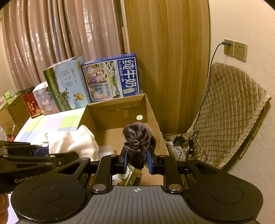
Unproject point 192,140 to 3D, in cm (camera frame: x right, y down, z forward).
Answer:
(32.8, 12.1, 70.3)

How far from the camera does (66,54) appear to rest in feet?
4.01

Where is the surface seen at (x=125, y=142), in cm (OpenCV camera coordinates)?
(-1.1, 2.4, 13.3)

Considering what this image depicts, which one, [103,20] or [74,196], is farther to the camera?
[103,20]

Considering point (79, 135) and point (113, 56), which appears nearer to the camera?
point (79, 135)

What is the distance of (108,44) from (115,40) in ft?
0.33

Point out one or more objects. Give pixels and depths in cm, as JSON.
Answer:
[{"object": "power strip", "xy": [176, 150], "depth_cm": 73.3}, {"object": "quilted chair cover", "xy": [228, 114], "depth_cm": 51.4}, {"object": "dark purple bundled sock", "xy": [136, 139], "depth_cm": 13.5}, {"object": "box", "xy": [118, 119], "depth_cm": 47.9}, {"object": "white cloth", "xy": [75, 143], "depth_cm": 16.9}]

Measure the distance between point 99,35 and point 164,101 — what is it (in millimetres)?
1080

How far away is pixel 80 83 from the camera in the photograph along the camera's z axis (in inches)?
23.03

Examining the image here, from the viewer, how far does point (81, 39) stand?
1189 millimetres

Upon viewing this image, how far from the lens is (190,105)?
2.885 ft

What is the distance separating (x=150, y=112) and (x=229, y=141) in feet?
1.43

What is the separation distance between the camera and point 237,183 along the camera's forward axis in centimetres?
4.8

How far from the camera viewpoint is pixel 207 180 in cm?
5.8

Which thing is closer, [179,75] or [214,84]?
[214,84]

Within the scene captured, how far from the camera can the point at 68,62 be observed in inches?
19.84

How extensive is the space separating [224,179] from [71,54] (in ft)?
5.48

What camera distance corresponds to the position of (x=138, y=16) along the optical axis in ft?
1.66
